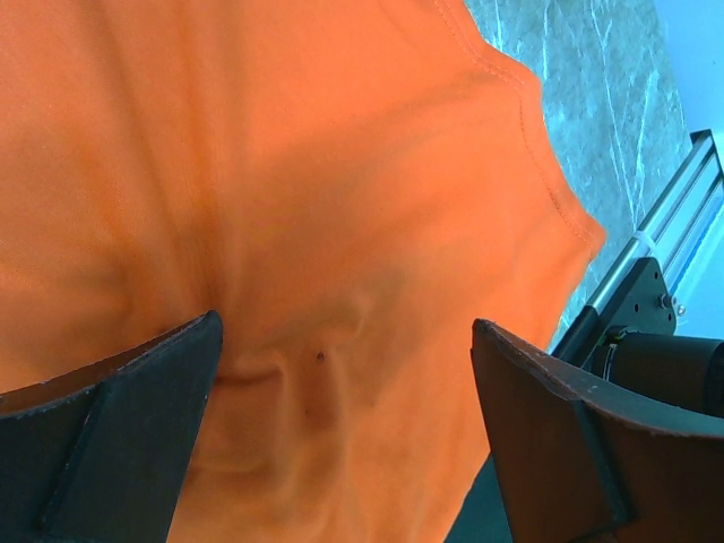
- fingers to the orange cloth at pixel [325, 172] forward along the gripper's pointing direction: 65mm
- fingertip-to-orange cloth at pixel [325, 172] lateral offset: 9mm to the left
